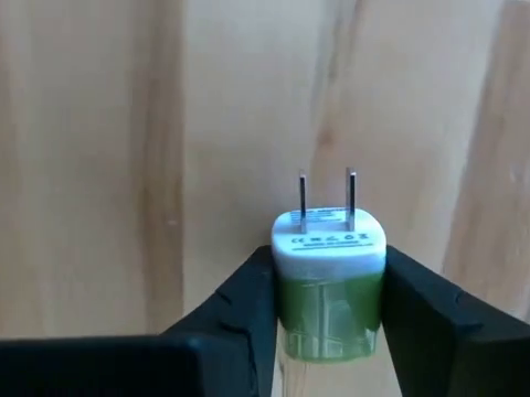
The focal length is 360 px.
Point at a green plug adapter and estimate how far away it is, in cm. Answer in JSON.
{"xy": [329, 289], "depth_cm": 8.7}
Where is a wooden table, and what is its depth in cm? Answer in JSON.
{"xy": [70, 165], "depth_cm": 10.1}
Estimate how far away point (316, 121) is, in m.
0.11
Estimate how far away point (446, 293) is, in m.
0.07
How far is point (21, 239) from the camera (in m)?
0.11
